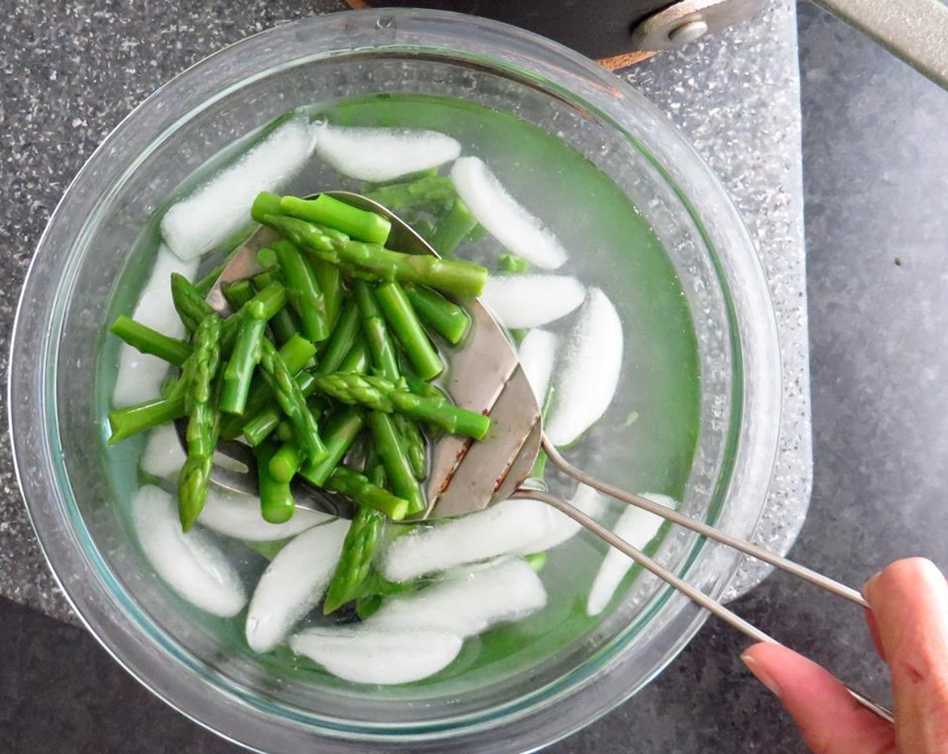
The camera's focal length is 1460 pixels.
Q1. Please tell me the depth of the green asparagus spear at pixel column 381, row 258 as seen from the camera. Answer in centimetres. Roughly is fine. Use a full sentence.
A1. Along the camera's viewing axis, the green asparagus spear at pixel column 381, row 258 is 49 centimetres out.

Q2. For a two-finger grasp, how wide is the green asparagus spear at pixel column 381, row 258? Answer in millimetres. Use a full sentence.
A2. The width across the green asparagus spear at pixel column 381, row 258 works out to 11 millimetres.

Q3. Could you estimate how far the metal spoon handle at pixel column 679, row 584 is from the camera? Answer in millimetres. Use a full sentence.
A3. From the lens, the metal spoon handle at pixel column 679, row 584 is about 481 millimetres away.

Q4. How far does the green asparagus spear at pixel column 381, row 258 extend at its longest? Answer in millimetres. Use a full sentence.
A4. The real-world length of the green asparagus spear at pixel column 381, row 258 comes to approximately 78 millimetres.

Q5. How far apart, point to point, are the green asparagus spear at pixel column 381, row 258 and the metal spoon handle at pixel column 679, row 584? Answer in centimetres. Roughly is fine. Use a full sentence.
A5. The actual distance between the green asparagus spear at pixel column 381, row 258 and the metal spoon handle at pixel column 679, row 584 is close to 15 centimetres.

